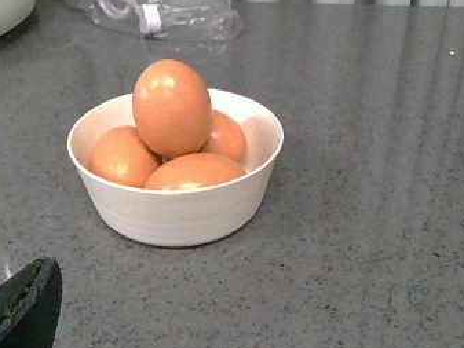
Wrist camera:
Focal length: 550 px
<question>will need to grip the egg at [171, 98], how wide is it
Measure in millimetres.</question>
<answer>I'd put it at 41mm.</answer>
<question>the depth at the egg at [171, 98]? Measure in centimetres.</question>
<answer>28.0cm from the camera.</answer>
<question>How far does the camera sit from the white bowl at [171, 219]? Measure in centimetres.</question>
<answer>I'd say 27.1cm.</answer>
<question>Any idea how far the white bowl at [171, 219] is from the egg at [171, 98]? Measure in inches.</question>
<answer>Around 2.4in.</answer>
